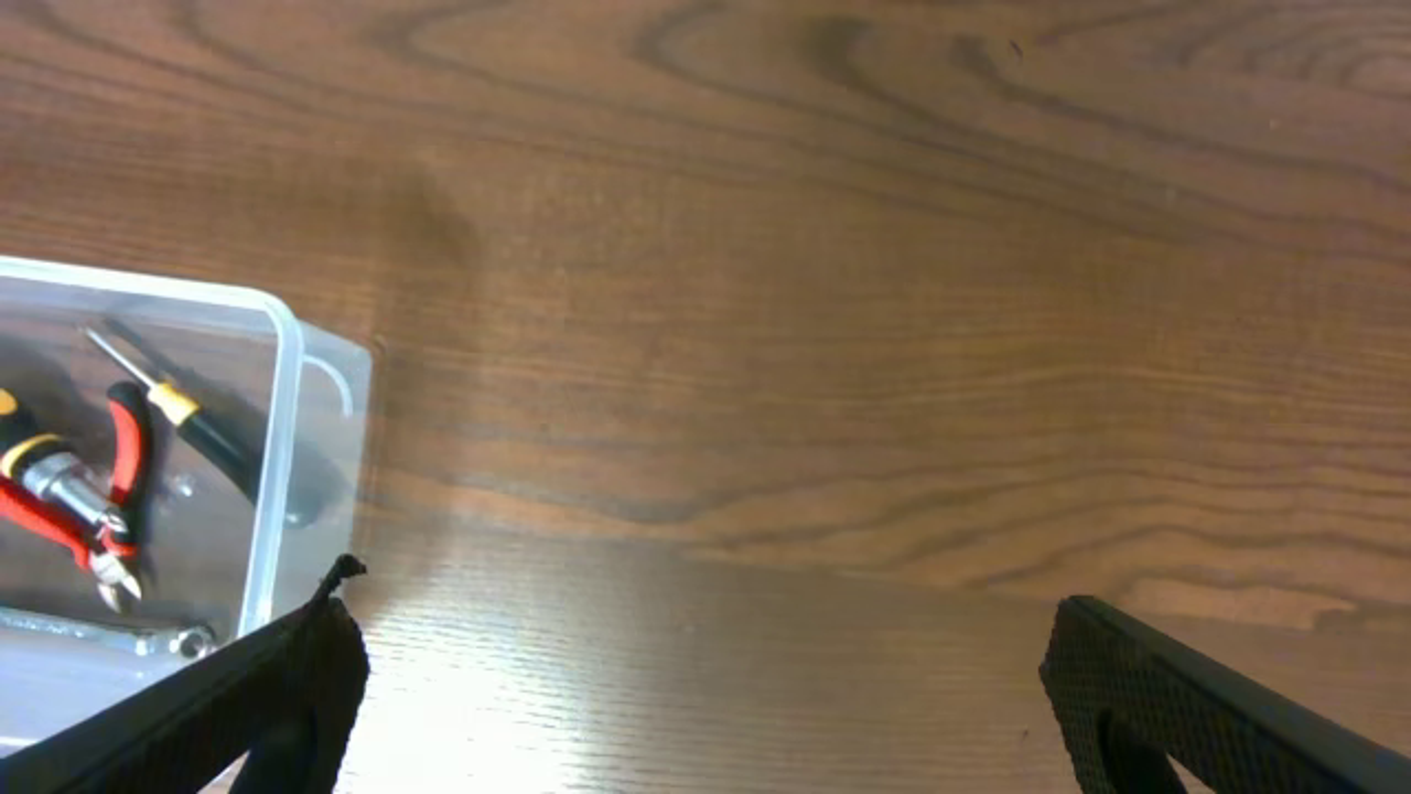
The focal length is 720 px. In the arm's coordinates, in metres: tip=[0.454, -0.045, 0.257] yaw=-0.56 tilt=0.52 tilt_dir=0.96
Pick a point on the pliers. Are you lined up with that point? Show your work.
Pliers: at (100, 548)
Going straight down, the gripper lands at: (684, 511)
Gap right in the image ~ -0.277 m
Gap up in the image ~ -0.018 m
Image right, in the arm's axes = (cos(yaw), sin(yaw)) = (cos(-0.56), sin(-0.56)) = (0.847, -0.531)
Image up, in the arm's axes = (-sin(yaw), cos(yaw)) = (0.531, 0.847)
Move = gap right * image right + gap up * image up = -0.277 * (0.847, -0.531) + (-0.018) * (0.531, 0.847) = (-0.244, 0.132) m
Goal = tip + move = (0.454, -0.045) + (-0.244, 0.132) = (0.210, 0.087) m
Distance to move = sqrt((-0.244)**2 + 0.132**2) = 0.277 m
Lined up (within 0.02 m)? 0.277 >= 0.02, so no
